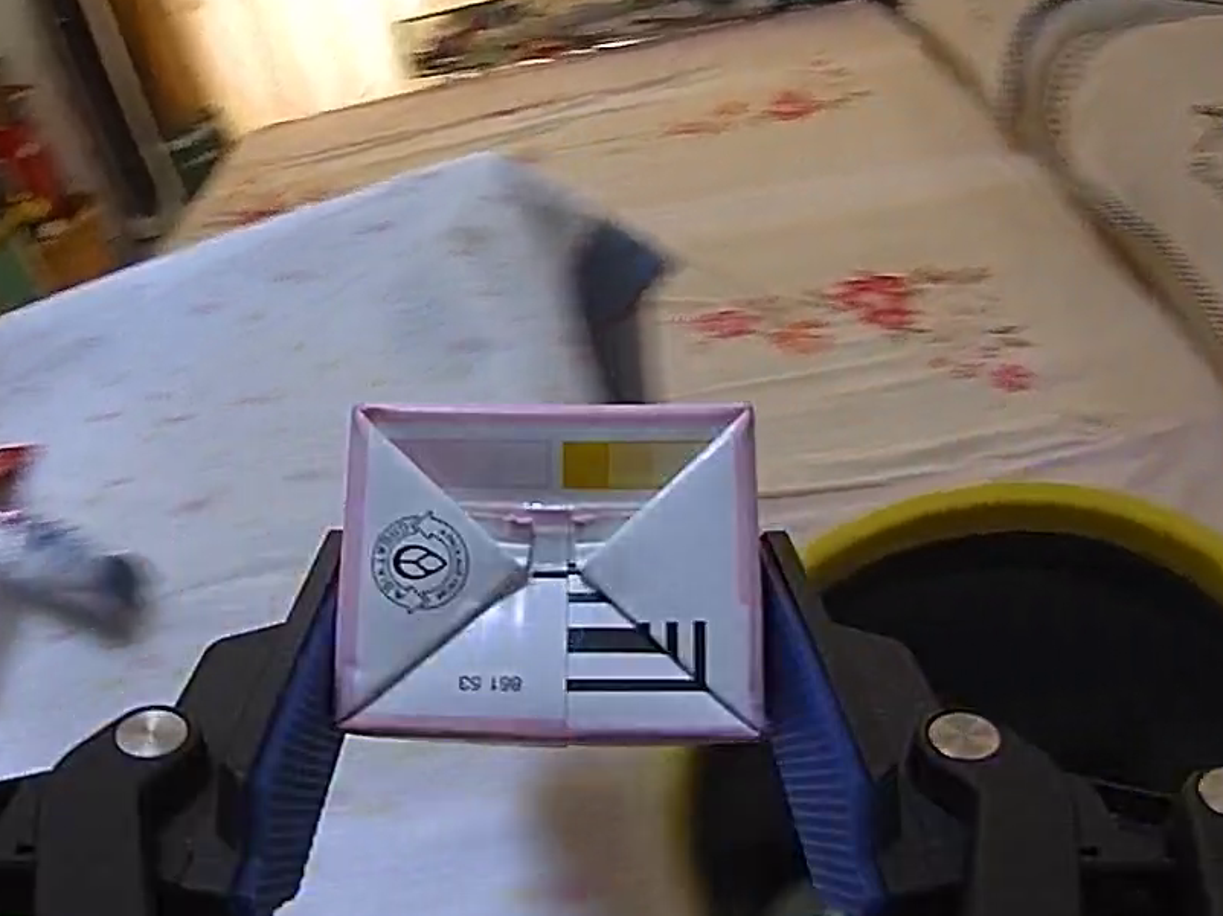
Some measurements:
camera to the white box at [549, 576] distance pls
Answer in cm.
9.9 cm.

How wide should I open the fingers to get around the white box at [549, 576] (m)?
0.046 m.

